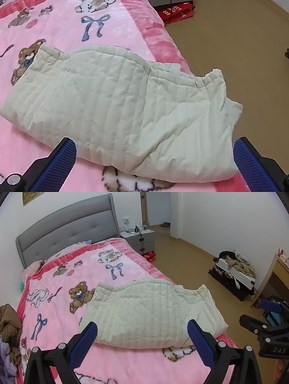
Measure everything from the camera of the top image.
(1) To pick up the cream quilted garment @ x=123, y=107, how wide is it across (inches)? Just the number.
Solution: 8.7
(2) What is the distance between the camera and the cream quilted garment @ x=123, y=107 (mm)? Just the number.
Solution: 345
